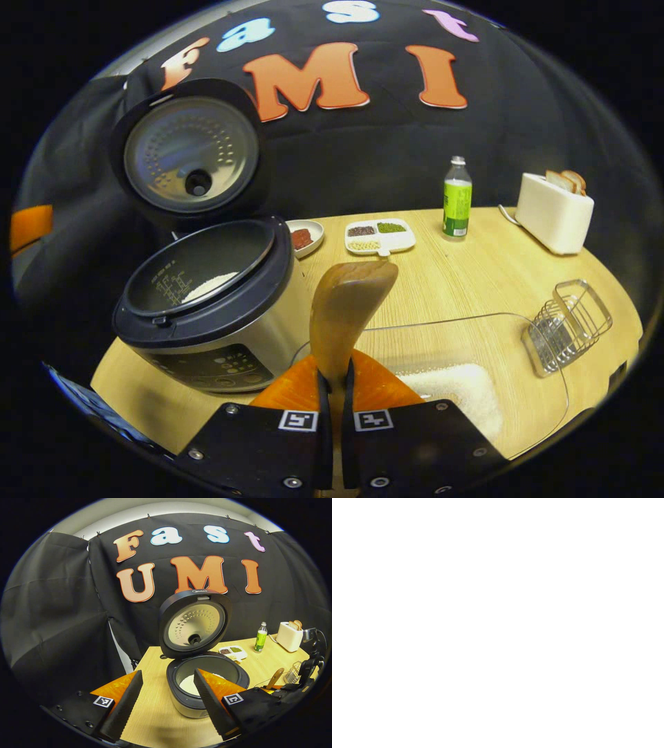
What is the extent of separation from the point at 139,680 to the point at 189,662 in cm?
28.7

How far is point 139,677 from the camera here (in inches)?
4.93

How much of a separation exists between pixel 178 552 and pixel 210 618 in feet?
2.032

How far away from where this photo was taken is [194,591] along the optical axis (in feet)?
0.829

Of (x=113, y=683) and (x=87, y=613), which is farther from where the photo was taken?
(x=87, y=613)

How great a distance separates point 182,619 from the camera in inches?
11.65

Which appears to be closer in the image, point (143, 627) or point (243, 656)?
point (243, 656)

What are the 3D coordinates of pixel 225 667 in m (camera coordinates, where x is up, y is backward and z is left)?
(-0.178, -0.323, -0.211)

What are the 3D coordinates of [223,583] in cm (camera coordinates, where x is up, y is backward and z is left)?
(29.8, -63.6, -38.7)

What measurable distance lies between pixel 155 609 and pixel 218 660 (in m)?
0.591

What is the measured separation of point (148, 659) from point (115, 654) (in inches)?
18.83

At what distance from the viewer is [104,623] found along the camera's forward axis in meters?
0.865

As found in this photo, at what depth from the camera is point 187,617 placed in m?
0.295

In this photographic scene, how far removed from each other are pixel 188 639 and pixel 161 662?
35.2 cm

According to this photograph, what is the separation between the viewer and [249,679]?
22.1 cm

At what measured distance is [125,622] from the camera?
3.172ft

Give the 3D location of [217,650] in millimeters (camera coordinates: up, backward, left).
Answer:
(-203, -652, -335)

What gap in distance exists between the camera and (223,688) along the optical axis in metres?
0.083

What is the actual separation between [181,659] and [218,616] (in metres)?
0.217

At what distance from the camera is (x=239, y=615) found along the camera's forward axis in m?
0.684

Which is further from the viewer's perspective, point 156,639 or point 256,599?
point 156,639

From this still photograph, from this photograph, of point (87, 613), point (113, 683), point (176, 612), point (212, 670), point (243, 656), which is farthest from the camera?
point (87, 613)

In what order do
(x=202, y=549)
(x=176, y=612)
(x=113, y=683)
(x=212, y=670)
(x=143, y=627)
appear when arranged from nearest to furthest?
(x=113, y=683)
(x=176, y=612)
(x=212, y=670)
(x=202, y=549)
(x=143, y=627)
